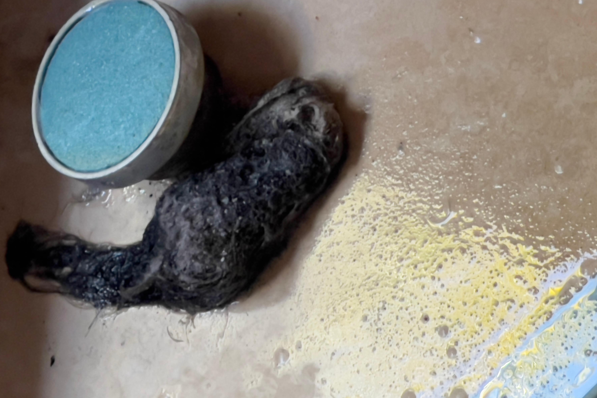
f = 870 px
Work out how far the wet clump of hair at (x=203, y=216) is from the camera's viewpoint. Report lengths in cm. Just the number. 34.9
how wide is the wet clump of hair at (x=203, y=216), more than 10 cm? no
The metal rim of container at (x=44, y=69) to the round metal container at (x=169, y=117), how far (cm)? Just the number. 6.5
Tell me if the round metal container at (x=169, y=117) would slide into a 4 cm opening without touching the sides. no
